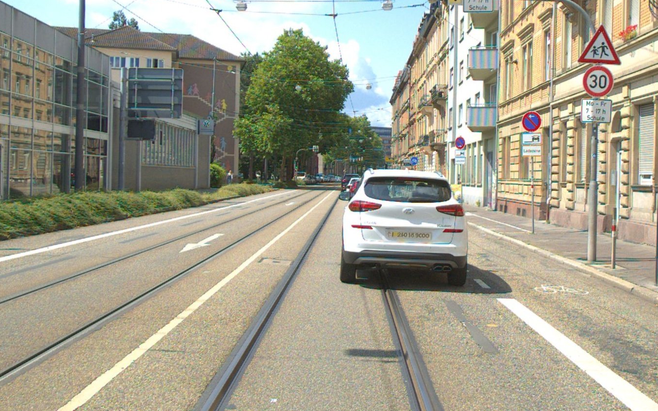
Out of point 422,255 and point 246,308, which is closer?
point 246,308

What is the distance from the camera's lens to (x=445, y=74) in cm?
6019

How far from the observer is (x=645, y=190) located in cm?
1924

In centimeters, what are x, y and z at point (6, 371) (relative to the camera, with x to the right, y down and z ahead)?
(-246, 121, 626)

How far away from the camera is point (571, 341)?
7753mm

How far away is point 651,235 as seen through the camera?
1837 centimetres

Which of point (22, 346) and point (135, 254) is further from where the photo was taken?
point (135, 254)

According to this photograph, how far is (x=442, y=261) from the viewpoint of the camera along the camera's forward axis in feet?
34.5

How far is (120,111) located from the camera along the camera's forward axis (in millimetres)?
43839

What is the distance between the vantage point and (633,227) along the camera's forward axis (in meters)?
19.5

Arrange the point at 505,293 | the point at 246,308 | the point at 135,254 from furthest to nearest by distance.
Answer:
the point at 135,254 > the point at 505,293 > the point at 246,308

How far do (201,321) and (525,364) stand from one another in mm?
3410

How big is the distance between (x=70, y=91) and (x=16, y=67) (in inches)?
115

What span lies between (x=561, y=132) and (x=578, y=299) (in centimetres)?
1725

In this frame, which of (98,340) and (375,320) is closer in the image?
(98,340)

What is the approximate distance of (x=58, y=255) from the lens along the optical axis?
14935mm

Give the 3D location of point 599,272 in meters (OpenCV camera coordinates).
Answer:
(4.69, 1.12, 13.49)

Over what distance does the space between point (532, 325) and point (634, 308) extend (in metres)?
2.21

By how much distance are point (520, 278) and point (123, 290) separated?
6256mm

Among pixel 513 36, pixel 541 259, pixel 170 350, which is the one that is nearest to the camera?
pixel 170 350

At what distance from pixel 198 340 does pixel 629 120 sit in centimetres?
1588

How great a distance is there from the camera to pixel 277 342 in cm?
750

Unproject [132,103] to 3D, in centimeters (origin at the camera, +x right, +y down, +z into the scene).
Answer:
(-1081, -536, 4397)
